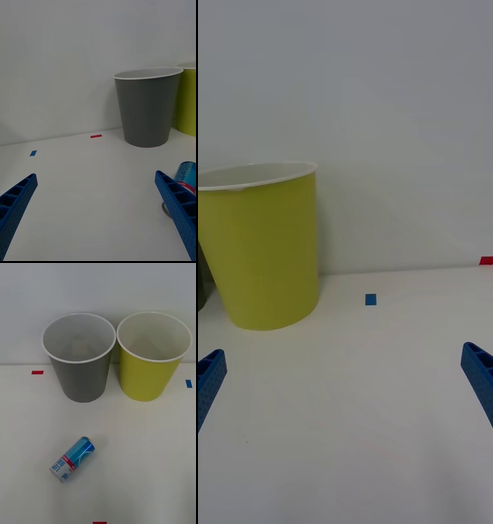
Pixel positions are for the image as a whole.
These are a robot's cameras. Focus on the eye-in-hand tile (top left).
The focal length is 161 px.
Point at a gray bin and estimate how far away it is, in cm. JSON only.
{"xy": [147, 108], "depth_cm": 45.9}
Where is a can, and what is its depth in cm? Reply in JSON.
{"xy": [183, 179], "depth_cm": 32.4}
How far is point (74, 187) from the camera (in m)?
0.407
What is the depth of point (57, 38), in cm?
52.9
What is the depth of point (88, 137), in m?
0.651
